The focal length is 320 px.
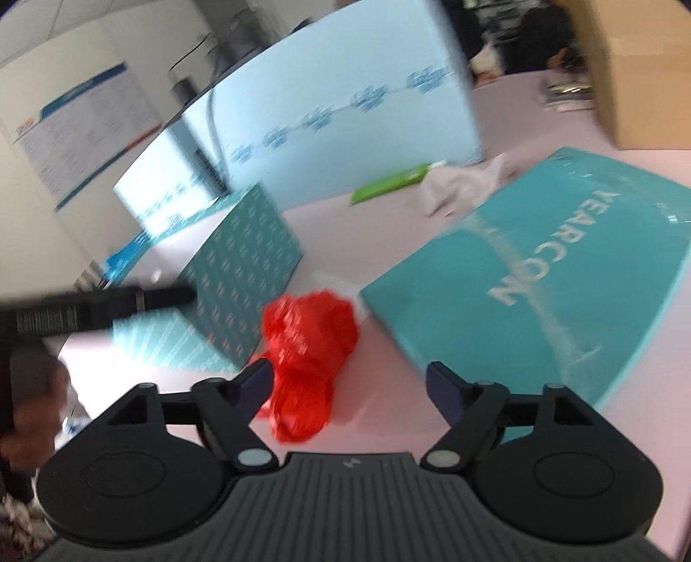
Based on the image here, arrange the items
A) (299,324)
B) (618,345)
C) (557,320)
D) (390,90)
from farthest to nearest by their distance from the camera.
(390,90) → (299,324) → (557,320) → (618,345)

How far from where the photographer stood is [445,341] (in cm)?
19.8

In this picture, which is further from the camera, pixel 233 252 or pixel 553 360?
pixel 233 252

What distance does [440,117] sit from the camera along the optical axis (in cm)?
37.2

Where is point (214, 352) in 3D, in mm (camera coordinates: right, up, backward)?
(-132, -64, -289)

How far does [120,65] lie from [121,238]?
57.30 inches

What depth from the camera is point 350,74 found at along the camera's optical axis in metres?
0.363

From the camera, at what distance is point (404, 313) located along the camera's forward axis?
0.762 ft

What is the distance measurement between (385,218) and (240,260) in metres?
0.189

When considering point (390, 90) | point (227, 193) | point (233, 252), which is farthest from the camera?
point (227, 193)

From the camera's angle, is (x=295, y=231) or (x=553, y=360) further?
(x=295, y=231)

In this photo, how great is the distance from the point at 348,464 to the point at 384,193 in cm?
44.2

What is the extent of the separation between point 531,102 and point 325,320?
0.624 m

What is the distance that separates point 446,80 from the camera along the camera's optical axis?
33.1 centimetres

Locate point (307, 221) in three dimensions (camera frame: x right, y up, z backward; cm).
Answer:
(-6.8, 10.6, -50.7)

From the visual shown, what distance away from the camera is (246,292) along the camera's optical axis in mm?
326

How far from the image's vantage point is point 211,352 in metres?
0.289

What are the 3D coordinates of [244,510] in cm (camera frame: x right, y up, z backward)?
(-1.6, -3.4, -3.9)

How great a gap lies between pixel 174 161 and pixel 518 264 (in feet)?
2.209

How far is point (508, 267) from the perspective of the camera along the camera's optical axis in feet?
0.704

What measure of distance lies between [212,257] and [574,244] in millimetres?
315

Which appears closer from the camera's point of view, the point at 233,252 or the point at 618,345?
the point at 618,345

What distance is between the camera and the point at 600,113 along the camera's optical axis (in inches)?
12.67
